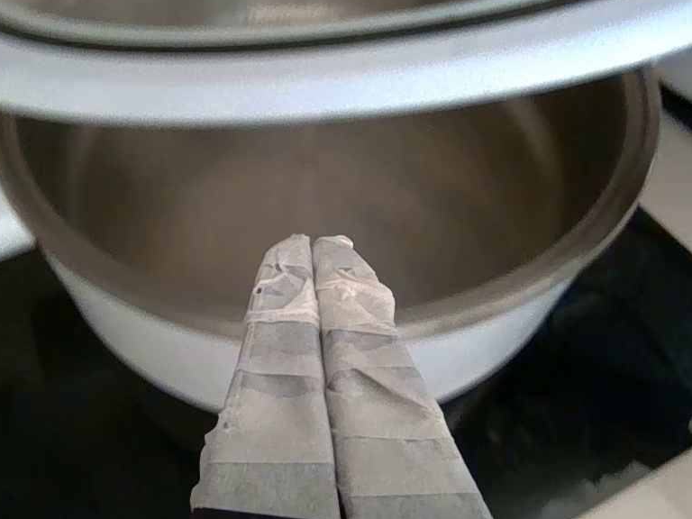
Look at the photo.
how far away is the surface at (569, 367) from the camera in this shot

Roughly 34.9 cm from the viewpoint.

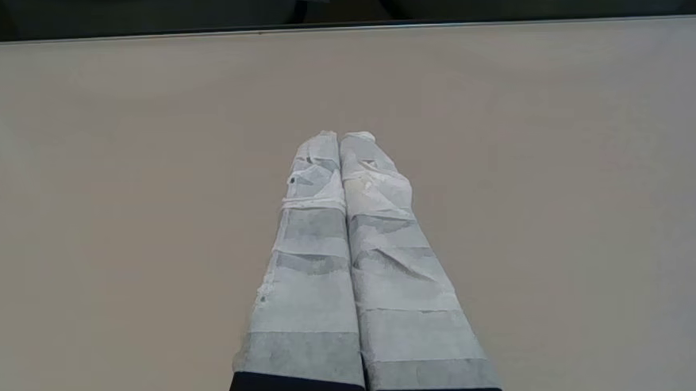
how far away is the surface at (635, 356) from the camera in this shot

Roughly 23.7 cm from the viewpoint.

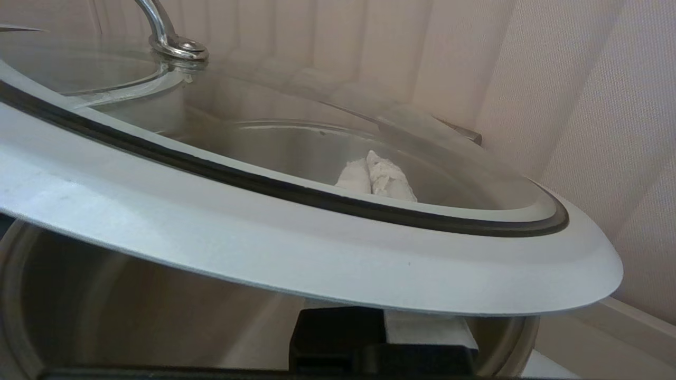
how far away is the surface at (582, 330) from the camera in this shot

Roughly 29.9 cm from the viewpoint.

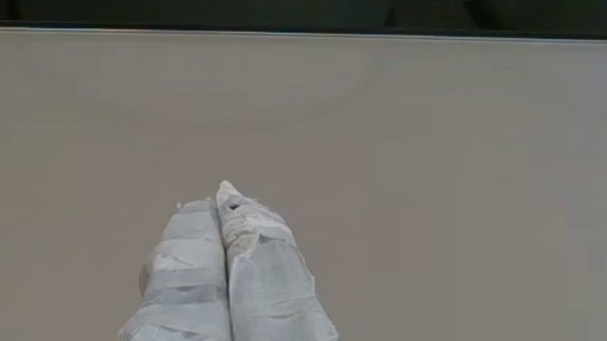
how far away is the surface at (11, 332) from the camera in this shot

Roughly 22.9 cm from the viewpoint.

